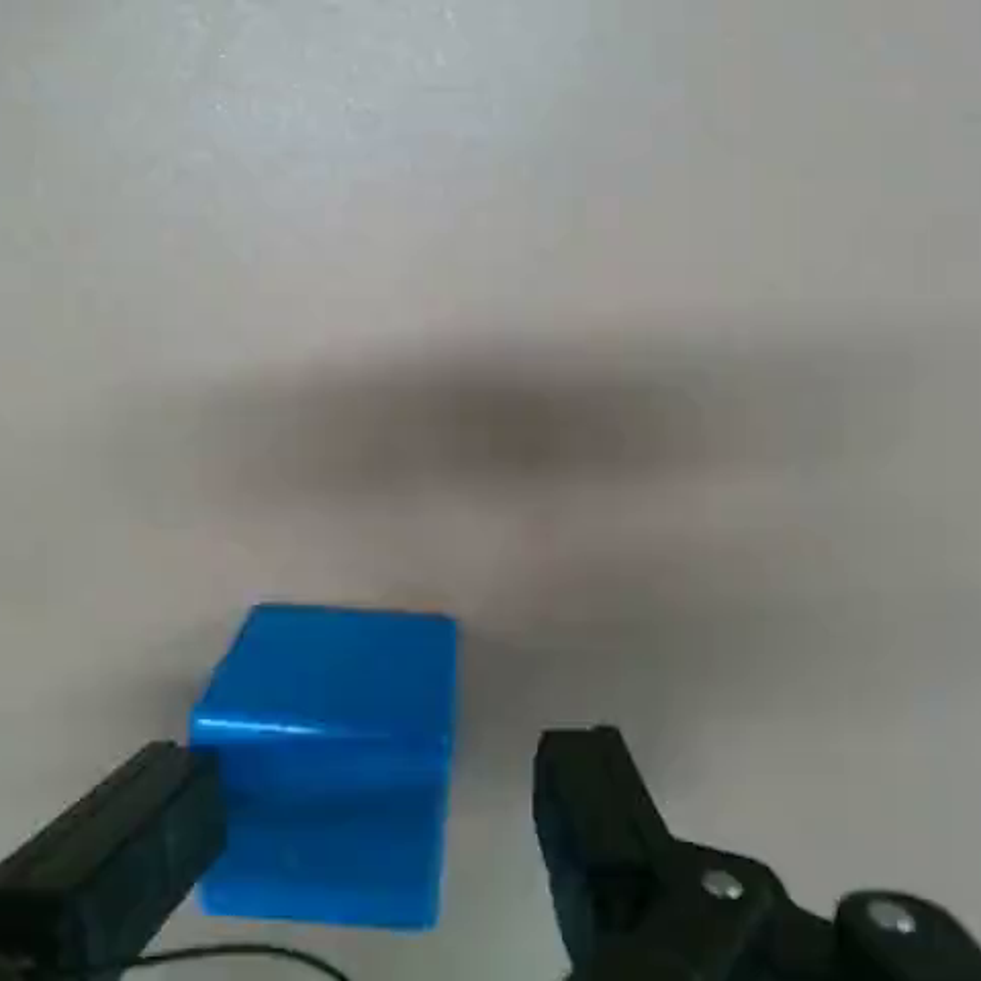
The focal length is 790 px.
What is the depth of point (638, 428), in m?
0.172
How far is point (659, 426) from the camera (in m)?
0.171
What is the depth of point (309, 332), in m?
0.168
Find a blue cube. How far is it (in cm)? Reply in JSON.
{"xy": [325, 710], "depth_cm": 14.7}
